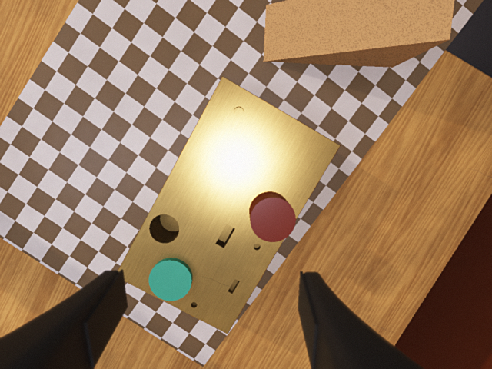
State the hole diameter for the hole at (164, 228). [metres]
0.027 meters

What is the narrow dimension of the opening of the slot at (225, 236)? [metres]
0.009 meters

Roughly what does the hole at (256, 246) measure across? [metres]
0.006 meters

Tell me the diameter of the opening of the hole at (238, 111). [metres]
0.009 meters

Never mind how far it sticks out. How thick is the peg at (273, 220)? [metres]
0.037 meters

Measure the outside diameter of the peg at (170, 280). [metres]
0.039 meters

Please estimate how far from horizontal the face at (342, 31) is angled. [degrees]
34 degrees

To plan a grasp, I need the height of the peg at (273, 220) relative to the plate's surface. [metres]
0.032 meters

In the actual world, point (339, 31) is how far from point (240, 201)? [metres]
0.173 meters

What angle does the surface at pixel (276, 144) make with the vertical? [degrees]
90 degrees

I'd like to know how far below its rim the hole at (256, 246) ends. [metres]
0.007 meters

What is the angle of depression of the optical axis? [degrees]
82 degrees

